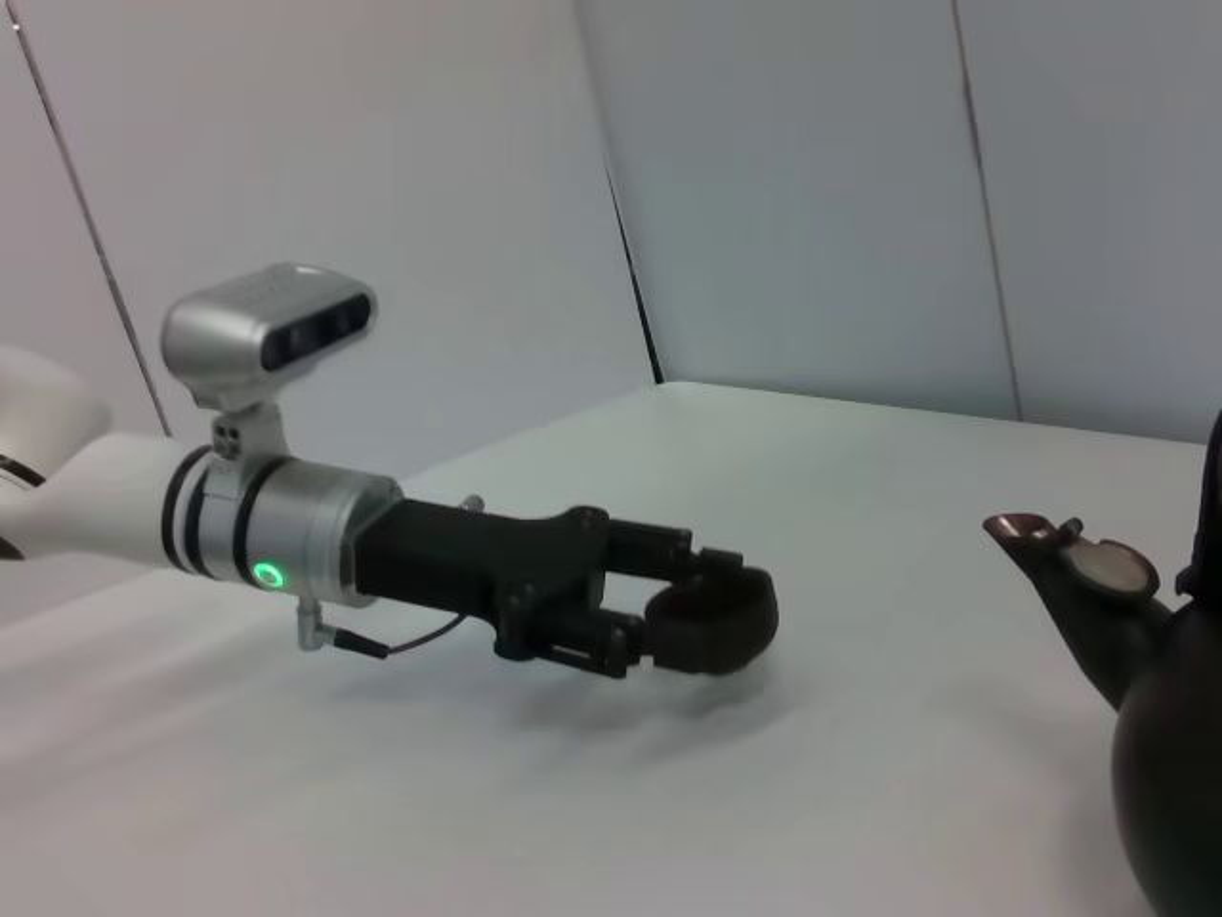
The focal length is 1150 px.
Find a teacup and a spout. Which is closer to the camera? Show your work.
Teacup: at (711, 618), depth ≈ 43.1 cm
Spout: at (1058, 554), depth ≈ 32.5 cm
Depths: 32.5 < 43.1
Closer to the camera: spout
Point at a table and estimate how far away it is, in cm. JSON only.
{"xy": [573, 801], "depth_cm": 41.4}
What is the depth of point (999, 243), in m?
0.677
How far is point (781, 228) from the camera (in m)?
0.833
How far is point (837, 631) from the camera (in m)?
0.493
